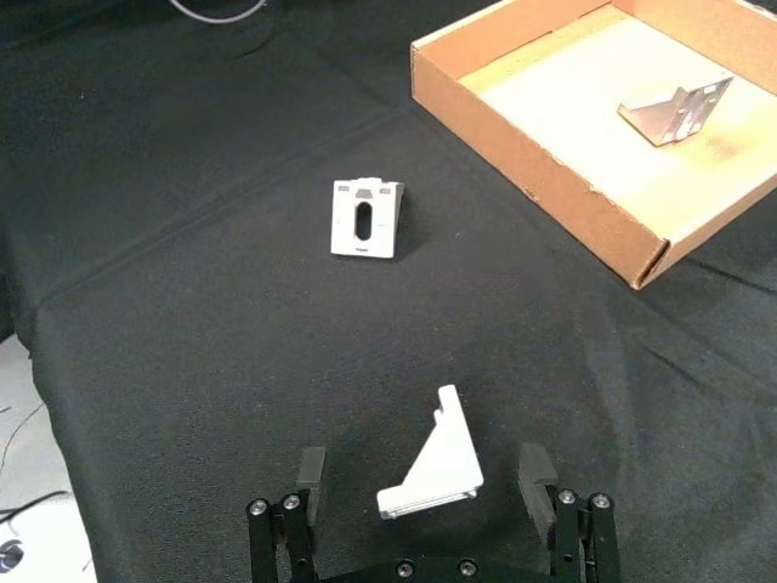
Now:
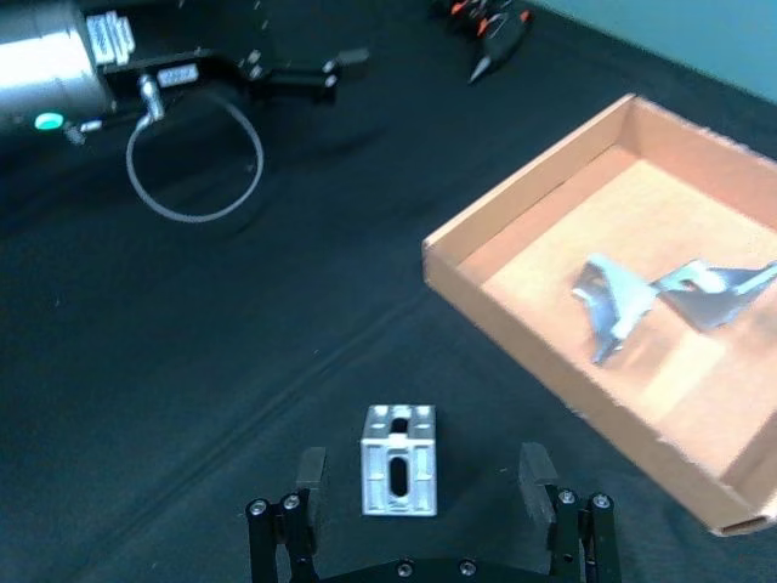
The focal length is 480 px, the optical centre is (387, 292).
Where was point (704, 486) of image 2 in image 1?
[623, 229]
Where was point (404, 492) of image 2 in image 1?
[367, 236]
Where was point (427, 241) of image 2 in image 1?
[418, 44]
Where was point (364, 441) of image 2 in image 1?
[336, 183]
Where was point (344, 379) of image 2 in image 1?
[328, 163]
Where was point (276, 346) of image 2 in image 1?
[272, 137]
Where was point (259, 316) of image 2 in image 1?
[260, 115]
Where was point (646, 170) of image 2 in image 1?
[634, 26]
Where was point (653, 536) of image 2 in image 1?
[579, 287]
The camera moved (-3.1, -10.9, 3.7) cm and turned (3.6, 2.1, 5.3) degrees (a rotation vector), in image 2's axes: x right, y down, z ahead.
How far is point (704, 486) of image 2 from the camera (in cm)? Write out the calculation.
In image 1: (623, 229)
Lens distortion: small
Without the rotation = (623, 229) rotated by (-3.6, -2.1, -5.3) degrees = (595, 240)
Disparity in y = 240 - 486 = -246 px
Pixels from centre = 240 - 292 = -52 px
Depth = (focal length · move down - pixels from centre · move ahead) / disparity = (480 · (-10.9) - (-52) · 3.7) / (-246) = (-5232 - (-192.4)) / (-246) = -5039.6 / (-246) = 20.5 cm
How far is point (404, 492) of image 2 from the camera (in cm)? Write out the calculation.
In image 1: (367, 236)
Lens distortion: small
Without the rotation = (367, 236) rotated by (-3.6, -2.1, -5.3) degrees = (346, 269)
Disparity in y = 269 - 492 = -223 px
Pixels from centre = 269 - 292 = -23 px
Depth = (focal length · move down - pixels from centre · move ahead) / disparity = (480 · (-10.9) - (-23) · 3.7) / (-223) = (-5232 - (-85.1)) / (-223) = -5146.9 / (-223) = 23.1 cm
